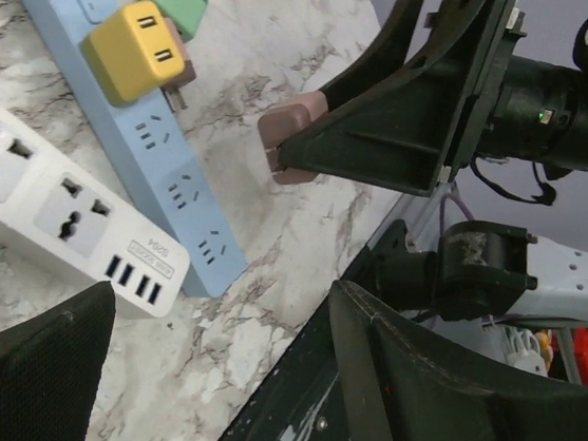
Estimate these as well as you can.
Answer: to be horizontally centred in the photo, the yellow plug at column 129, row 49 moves right.
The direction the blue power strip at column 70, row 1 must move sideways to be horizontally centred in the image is right.
